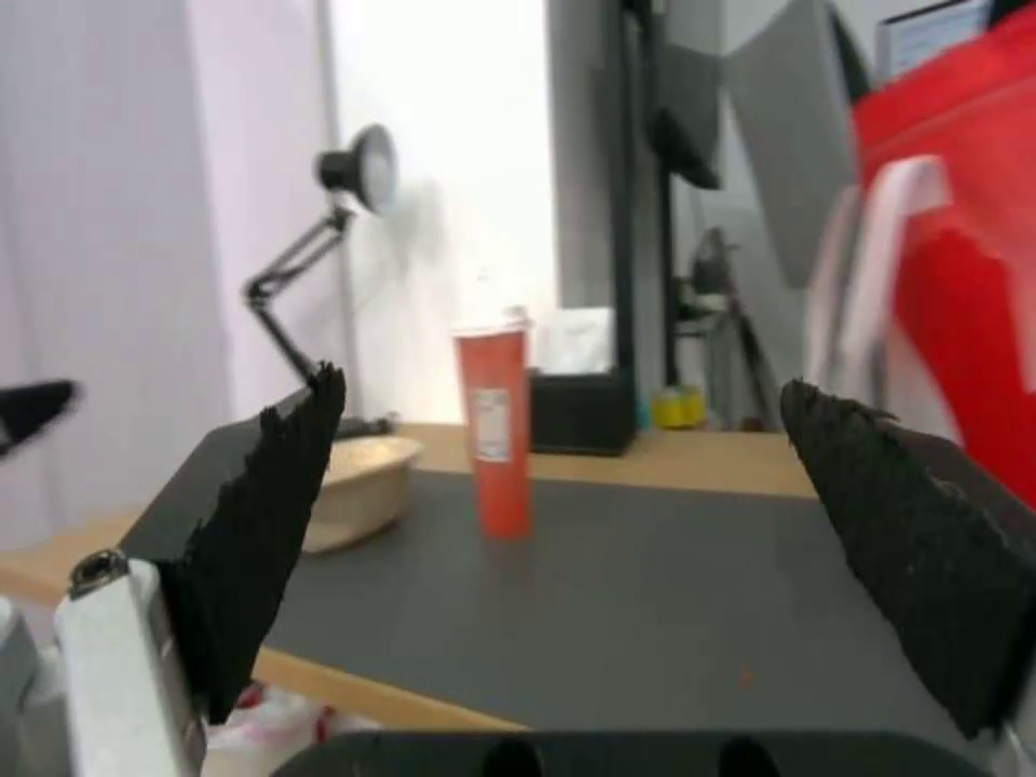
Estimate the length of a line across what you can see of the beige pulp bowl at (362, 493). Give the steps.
True size ≈ 14.3 cm
Edge pixels: (347, 545), (380, 436)
Apparent size = √((380 - 347)² + (545 - 436)²) = 114 px
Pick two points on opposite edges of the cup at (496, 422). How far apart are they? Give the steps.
True size ≈ 6.6 cm
Edge pixels: (467, 423), (529, 422)
Apparent size = √((529 - 467)² + (423 - 422)²) = 62 px
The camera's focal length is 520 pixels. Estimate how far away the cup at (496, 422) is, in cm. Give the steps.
Depth = focal length · true size / apparent size = 520 · 6.6 / 62 = 55.4 cm
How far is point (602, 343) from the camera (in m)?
0.89
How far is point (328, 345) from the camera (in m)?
1.23
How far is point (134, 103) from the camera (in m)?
1.17
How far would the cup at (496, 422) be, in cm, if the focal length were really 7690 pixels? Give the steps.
Depth = focal length · true size / apparent size = 7690 · 6.6 / 62 = 818.6 cm
